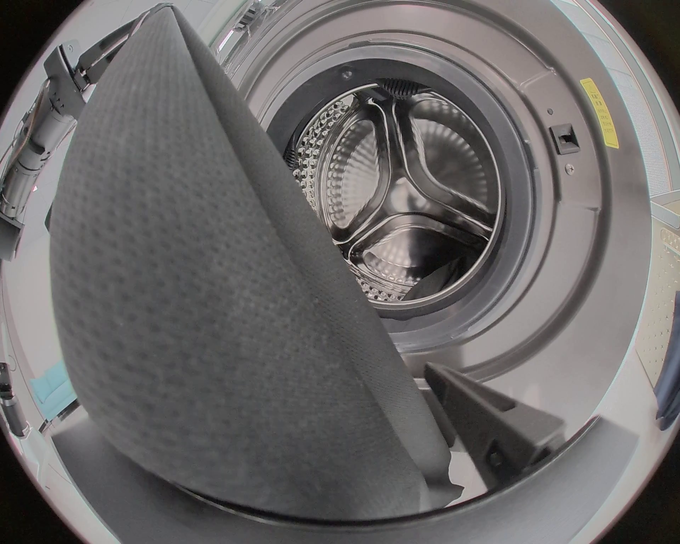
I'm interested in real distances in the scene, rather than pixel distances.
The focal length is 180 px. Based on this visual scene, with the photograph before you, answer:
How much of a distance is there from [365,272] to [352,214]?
0.548ft

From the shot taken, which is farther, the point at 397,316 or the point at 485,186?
the point at 485,186

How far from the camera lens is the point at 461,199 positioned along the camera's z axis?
1.094ft

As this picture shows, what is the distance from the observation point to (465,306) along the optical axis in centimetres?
14.4

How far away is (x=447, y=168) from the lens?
12.87 inches

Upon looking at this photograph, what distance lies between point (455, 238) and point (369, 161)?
271 mm

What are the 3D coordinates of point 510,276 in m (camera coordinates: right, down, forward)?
(0.132, 0.004, 0.111)

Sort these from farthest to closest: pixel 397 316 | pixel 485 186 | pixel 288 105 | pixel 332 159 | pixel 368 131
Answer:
pixel 332 159
pixel 368 131
pixel 485 186
pixel 397 316
pixel 288 105

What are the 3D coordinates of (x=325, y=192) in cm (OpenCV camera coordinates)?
(-4.2, -22.6, 49.9)

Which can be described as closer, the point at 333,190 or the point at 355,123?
the point at 355,123

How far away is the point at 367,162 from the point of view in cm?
40.4

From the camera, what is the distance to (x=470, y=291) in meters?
0.18

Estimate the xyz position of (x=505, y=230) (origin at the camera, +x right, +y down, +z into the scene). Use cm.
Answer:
(15.3, -3.9, 13.4)

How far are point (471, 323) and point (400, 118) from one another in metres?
0.43

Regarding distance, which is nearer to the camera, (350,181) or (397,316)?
(397,316)

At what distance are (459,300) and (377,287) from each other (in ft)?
1.01

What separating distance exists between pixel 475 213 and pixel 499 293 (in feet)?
0.99

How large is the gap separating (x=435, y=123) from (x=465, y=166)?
114 millimetres

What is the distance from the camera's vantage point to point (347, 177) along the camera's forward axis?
454 mm

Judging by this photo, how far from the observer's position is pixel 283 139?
0.20 metres

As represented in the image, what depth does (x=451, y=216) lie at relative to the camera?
35.4cm

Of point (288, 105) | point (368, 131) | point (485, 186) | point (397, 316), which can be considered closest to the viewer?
point (288, 105)

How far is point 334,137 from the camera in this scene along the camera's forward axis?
412mm
